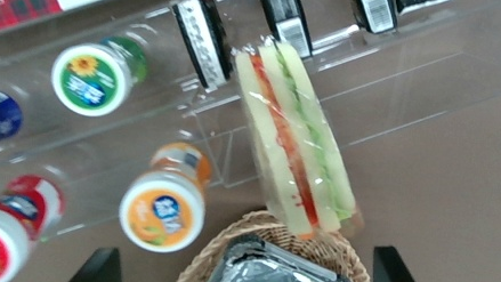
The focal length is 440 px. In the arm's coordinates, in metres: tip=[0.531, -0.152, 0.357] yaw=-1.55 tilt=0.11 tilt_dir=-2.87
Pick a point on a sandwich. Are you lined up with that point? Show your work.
Sandwich: at (296, 137)
Spot straight below the gripper: (259, 123)
Gap right in the picture ≈ 0.026 m
Gap up in the picture ≈ -0.009 m
Picture right, in the arm's axes = (cos(yaw), sin(yaw)) = (cos(-1.55), sin(-1.55)) = (0.021, -1.000)
Picture up, in the arm's axes = (-sin(yaw), cos(yaw)) = (1.000, 0.021)
Move = gap right × picture right + gap up × picture up = 0.026 × (0.021, -1.000) + (-0.009) × (1.000, 0.021) = (-0.008, -0.026) m
Goal = tip + move = (0.531, -0.152) + (-0.008, -0.026) = (0.523, -0.178) m
Length of the move = √((-0.008)² + (-0.026)²) = 0.027 m
Lined up (within 0.02 m)? 0.027 ≥ 0.02, so no
